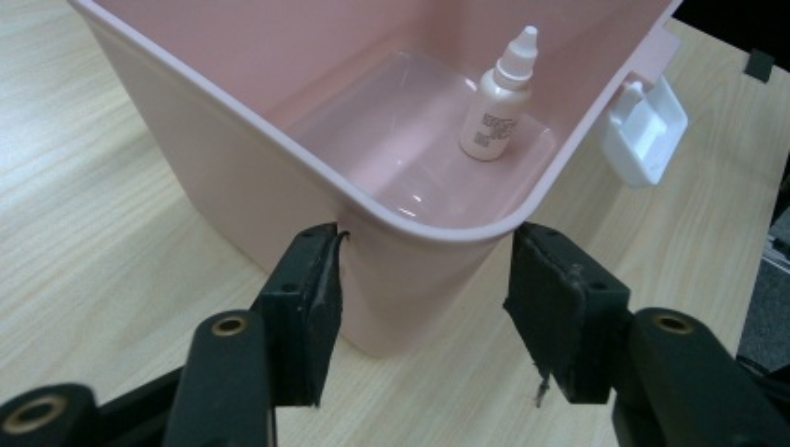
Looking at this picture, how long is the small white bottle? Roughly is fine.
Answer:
3 inches
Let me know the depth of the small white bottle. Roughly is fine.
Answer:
9 inches
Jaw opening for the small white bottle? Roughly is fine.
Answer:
1 inch
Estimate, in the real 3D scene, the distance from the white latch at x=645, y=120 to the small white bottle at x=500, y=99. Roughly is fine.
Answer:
4 inches
